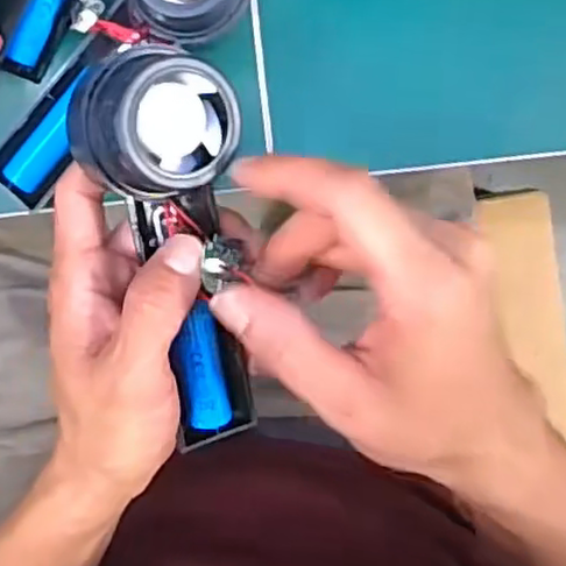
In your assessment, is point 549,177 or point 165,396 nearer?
point 165,396

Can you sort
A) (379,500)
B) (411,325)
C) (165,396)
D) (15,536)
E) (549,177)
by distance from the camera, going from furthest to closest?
(549,177)
(379,500)
(15,536)
(165,396)
(411,325)

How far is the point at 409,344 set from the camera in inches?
10.57

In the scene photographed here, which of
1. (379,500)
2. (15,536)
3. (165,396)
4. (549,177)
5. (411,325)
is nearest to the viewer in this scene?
(411,325)

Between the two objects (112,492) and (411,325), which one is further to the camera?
(112,492)

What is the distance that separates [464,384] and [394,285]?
1.80 inches

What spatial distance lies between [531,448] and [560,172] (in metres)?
0.873

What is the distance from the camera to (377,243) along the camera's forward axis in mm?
263

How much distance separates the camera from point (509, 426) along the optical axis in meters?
0.311

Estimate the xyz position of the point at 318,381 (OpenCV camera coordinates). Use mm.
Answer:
(11, 34, 281)

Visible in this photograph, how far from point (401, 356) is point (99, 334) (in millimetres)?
114

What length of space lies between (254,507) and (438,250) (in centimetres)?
24.5

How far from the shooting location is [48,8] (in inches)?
14.11

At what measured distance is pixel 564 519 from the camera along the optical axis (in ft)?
1.103

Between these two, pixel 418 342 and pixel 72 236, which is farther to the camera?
pixel 72 236

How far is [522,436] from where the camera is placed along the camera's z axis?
1.037 ft

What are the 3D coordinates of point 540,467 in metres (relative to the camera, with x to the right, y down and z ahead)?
(0.096, 0.070, 0.323)

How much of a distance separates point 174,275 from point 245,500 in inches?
8.28

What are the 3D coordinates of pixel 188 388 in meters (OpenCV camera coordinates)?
(-0.040, 0.043, 0.329)

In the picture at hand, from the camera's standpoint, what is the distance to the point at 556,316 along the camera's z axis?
98.7 cm

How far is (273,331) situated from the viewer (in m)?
0.282

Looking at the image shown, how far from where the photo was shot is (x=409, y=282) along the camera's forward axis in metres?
0.262

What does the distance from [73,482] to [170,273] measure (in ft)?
0.320
